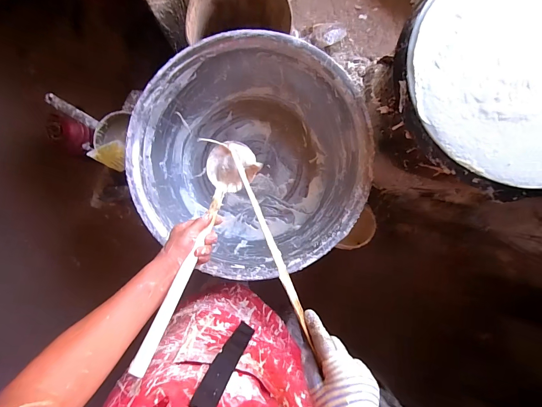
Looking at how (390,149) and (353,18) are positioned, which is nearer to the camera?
(390,149)

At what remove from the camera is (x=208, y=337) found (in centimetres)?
52.5

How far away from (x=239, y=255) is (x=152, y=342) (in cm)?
34.4

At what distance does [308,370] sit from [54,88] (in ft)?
5.487

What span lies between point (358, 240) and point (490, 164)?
42.2 cm

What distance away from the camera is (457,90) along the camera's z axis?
511 mm

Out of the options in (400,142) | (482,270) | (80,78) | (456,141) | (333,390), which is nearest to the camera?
(333,390)

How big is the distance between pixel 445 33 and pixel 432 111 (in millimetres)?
124

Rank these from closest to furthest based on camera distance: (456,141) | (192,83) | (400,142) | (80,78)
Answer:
(456,141)
(400,142)
(192,83)
(80,78)

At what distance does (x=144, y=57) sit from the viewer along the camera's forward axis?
4.574ft

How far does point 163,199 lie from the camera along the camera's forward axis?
28.34 inches

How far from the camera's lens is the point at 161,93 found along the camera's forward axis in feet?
2.221

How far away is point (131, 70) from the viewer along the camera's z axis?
1.397m

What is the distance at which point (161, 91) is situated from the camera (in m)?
0.674

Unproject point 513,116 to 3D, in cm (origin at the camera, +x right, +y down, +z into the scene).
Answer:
(36.5, -13.3, 50.8)

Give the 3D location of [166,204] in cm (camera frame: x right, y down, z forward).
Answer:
(-25.4, 0.1, 72.1)

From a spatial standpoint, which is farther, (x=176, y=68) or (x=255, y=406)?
(x=176, y=68)

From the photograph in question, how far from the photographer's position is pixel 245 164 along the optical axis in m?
0.560

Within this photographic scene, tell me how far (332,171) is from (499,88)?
35.7 centimetres

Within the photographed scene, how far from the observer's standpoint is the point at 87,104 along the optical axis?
1.469 metres

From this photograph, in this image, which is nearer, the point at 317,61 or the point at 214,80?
the point at 317,61

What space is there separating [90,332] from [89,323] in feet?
0.039

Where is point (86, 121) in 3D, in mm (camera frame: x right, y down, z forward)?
(-533, -237, 837)
